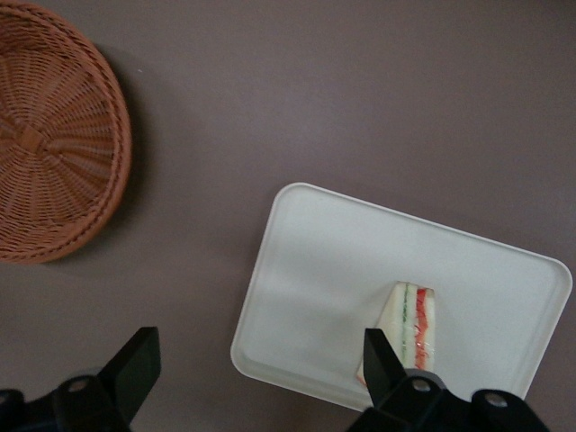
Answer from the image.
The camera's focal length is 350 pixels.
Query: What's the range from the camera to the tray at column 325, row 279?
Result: 445 mm
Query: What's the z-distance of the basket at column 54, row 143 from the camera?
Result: 431 mm
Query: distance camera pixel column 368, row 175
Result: 426 mm
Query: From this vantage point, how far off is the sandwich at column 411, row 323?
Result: 402 mm
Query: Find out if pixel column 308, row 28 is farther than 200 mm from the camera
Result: yep
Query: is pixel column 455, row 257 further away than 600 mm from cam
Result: nope
